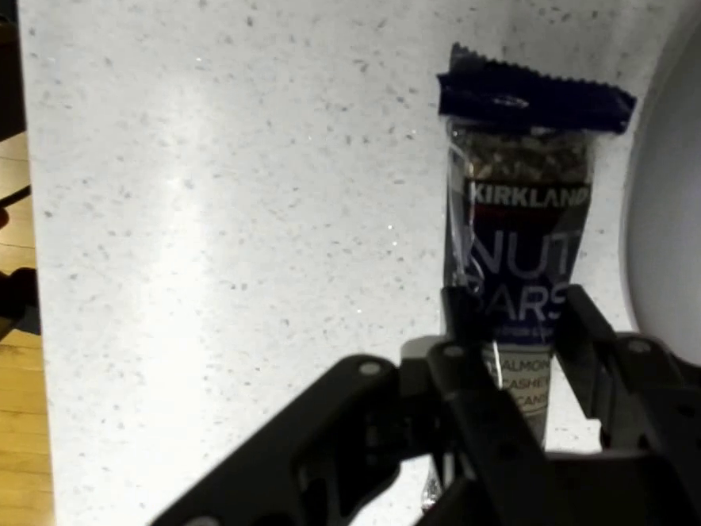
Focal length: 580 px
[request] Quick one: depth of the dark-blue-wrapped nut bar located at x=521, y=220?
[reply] 13.1 cm.
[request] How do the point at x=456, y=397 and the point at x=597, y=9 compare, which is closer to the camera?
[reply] The point at x=456, y=397.
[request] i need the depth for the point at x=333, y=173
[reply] 22.1 cm.
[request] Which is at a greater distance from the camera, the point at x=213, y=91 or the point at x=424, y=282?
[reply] The point at x=424, y=282.
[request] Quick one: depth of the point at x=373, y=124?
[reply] 21.3 cm.
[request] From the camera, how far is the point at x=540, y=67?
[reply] 20.4 cm.
